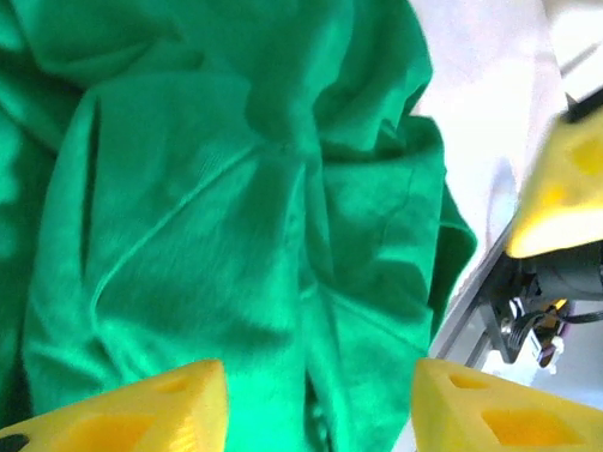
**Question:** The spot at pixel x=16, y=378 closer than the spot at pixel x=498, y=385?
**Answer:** No.

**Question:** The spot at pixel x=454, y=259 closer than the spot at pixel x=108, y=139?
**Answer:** No.

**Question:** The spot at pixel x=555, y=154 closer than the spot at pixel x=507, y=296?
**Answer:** Yes.

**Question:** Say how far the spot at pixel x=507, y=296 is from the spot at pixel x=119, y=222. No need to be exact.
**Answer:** 343 millimetres.

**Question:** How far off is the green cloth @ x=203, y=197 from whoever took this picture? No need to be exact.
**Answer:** 126 millimetres.

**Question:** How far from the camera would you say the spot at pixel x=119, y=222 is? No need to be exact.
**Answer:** 121 millimetres.

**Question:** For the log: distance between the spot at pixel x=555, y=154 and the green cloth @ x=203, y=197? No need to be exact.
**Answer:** 97 millimetres.

